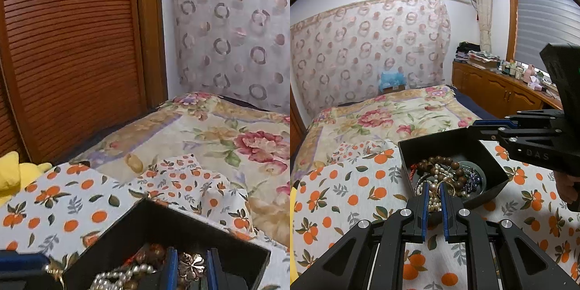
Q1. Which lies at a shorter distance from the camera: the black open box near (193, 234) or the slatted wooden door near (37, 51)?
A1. That's the black open box.

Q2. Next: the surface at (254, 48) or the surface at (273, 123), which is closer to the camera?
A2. Should be the surface at (273, 123).

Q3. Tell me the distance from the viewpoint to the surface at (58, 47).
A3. The surface at (58, 47) sits about 88.8 cm away.

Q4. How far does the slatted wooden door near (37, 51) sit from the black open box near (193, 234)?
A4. ~90.2 cm

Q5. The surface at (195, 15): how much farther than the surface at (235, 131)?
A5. It's 81.6 cm deeper.

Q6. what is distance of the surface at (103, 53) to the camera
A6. Estimated at 108.1 cm.

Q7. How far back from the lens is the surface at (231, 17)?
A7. Approximately 168.6 cm.

